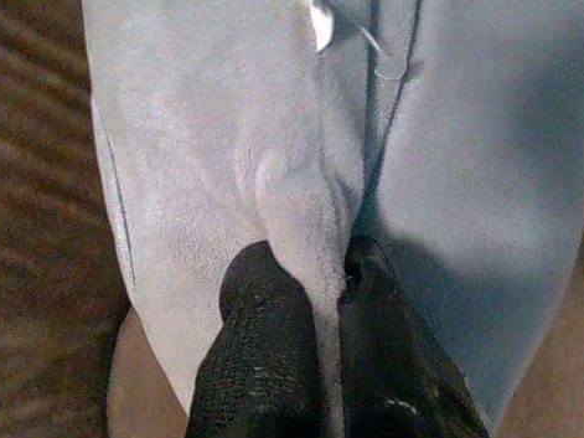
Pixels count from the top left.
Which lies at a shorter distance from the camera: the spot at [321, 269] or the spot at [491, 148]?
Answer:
spot at [321, 269]
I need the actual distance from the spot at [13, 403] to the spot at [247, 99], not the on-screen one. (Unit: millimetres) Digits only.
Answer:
518
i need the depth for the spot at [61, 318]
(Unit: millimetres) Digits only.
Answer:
527
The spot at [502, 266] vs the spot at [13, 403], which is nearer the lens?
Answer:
spot at [502, 266]
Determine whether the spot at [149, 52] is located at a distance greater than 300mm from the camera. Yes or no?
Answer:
no
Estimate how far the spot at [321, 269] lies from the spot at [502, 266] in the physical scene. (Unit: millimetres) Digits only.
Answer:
52
